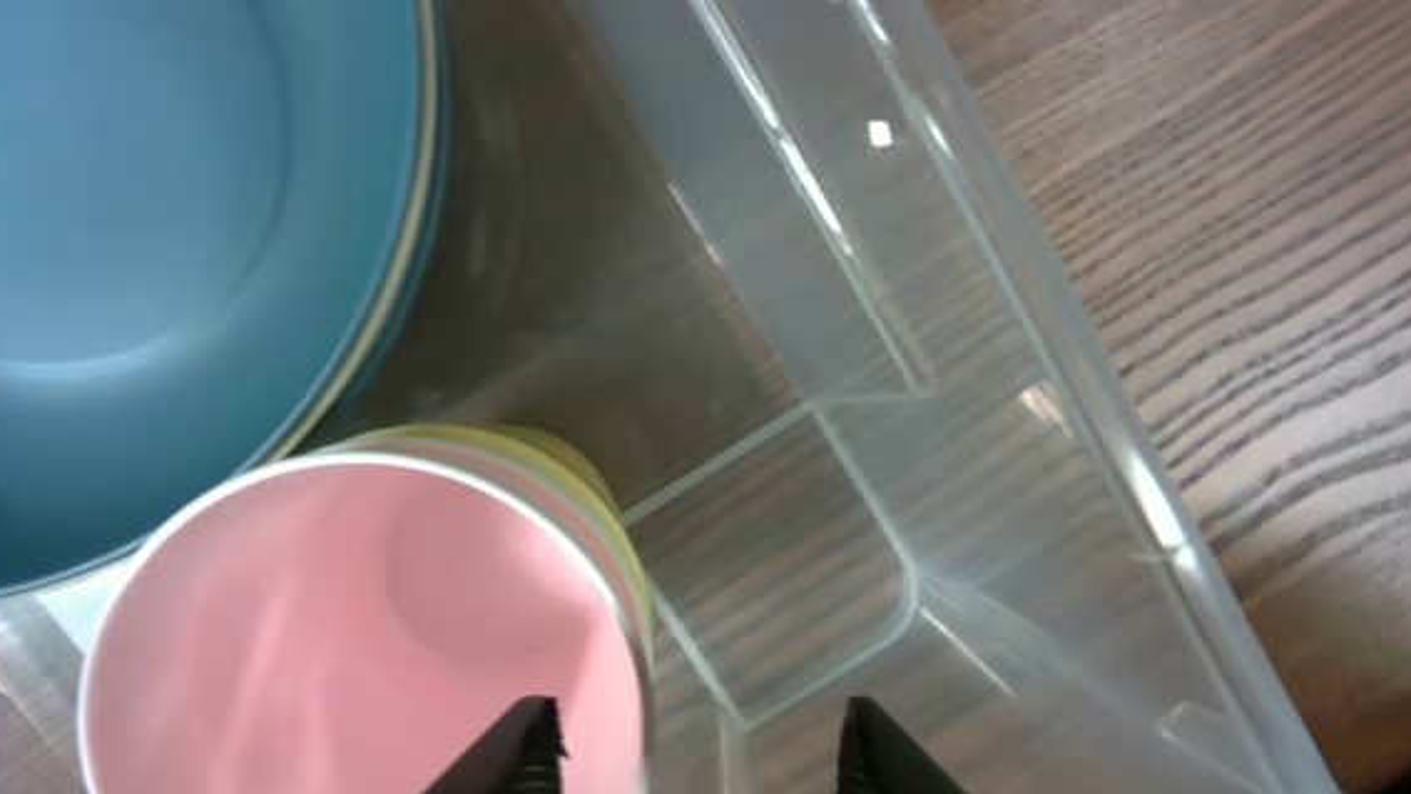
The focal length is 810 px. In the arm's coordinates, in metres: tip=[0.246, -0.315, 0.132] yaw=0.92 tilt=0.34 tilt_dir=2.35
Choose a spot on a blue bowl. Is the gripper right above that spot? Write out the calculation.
Blue bowl: at (175, 153)
Spot straight below the gripper: (677, 508)
Error right in the image ≈ -0.121 m
Error up in the image ≈ 0.091 m
Image right, in the arm's axes = (cos(yaw), sin(yaw)) = (cos(0.92), sin(0.92)) = (0.606, 0.796)
Image up, in the arm's axes = (-sin(yaw), cos(yaw)) = (-0.796, 0.606)
Move = error right * image right + error up * image up = -0.121 * (0.606, 0.796) + 0.091 * (-0.796, 0.606) = (-0.146, -0.041) m
New position = tip + move = (0.246, -0.315) + (-0.146, -0.041) = (0.100, -0.356) m
Length of the move = sqrt((-0.146)^2 + (-0.041)^2) = 0.152 m
Lined up (within 0.02 m)? 0.152 >= 0.02, so no
